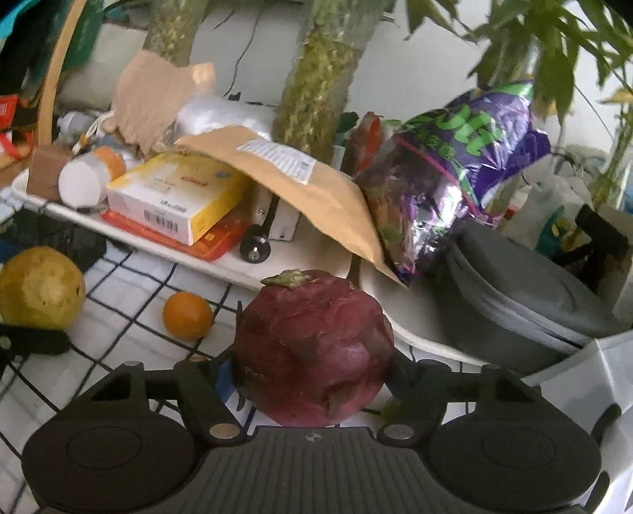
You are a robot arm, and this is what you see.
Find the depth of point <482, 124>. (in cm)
Somewhere near 19.0cm.
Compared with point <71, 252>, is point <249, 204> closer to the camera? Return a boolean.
false
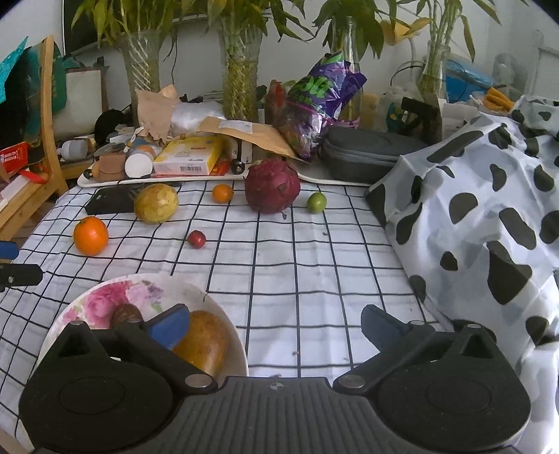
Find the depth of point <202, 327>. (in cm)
Somewhere near 18.2cm.
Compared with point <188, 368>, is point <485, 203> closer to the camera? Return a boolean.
false
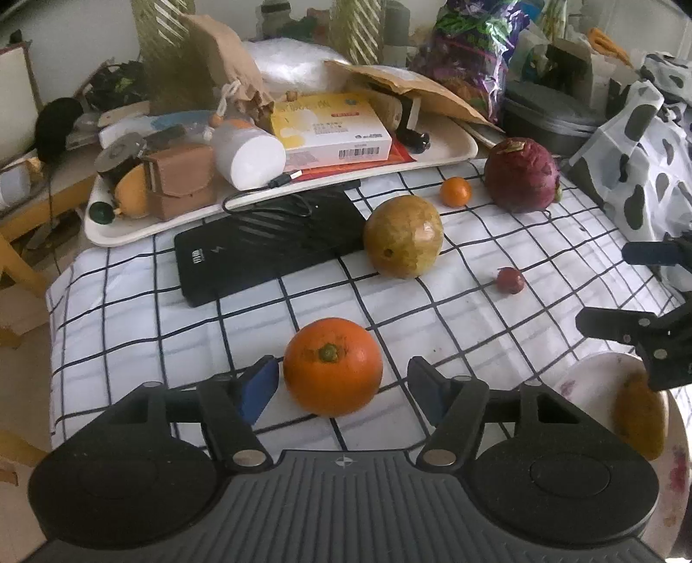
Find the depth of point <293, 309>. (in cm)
Somewhere near 20.9cm.
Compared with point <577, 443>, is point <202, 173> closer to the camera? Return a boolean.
false
